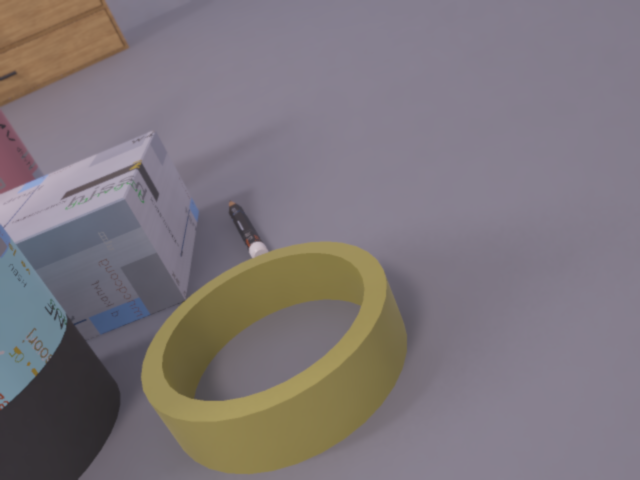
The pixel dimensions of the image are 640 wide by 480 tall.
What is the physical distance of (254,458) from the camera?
0.570ft

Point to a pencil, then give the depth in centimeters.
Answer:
(246, 230), 31.0 centimeters

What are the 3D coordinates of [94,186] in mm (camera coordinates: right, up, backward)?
(-113, 27, -293)

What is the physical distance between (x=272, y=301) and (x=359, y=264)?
53mm

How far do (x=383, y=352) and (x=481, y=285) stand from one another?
0.177 ft

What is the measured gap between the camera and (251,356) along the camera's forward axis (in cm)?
22.8

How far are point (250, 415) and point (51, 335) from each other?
8.6cm

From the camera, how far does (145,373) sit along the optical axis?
201mm

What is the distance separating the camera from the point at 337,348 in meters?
0.175

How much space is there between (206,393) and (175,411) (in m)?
0.042

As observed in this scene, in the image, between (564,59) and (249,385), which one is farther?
(564,59)

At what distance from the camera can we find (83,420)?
20.9 centimetres

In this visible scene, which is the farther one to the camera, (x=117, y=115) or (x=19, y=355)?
(x=117, y=115)

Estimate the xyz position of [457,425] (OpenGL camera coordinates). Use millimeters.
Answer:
(39, -53, -165)

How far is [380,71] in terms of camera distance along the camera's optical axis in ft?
1.673

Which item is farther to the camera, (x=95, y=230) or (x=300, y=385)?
(x=95, y=230)

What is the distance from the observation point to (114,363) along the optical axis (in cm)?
26.1

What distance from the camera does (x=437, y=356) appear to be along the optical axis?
0.627ft
